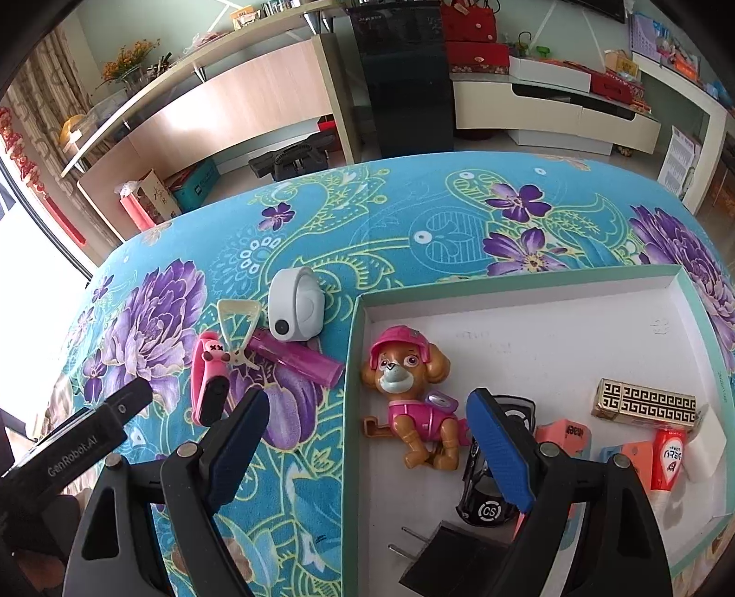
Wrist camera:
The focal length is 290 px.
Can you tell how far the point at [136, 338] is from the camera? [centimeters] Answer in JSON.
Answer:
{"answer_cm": 24.3}
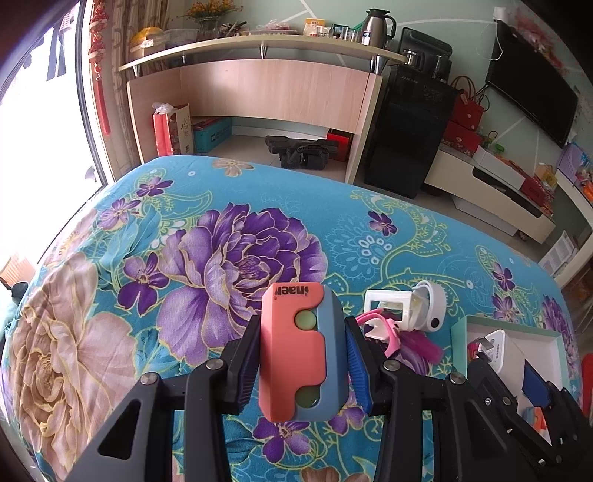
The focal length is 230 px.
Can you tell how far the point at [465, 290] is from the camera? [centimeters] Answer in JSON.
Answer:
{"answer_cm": 25.3}
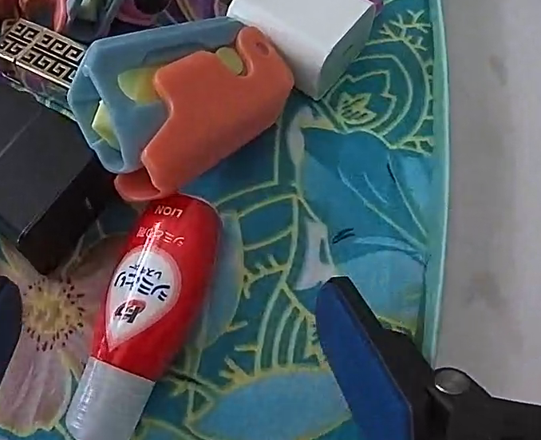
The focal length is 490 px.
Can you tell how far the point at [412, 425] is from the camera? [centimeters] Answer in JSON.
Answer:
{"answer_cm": 7.5}
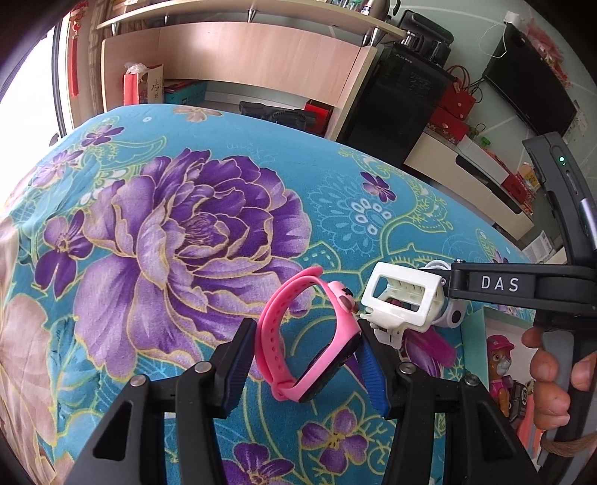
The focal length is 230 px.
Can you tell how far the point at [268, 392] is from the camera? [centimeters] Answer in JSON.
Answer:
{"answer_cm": 11.1}
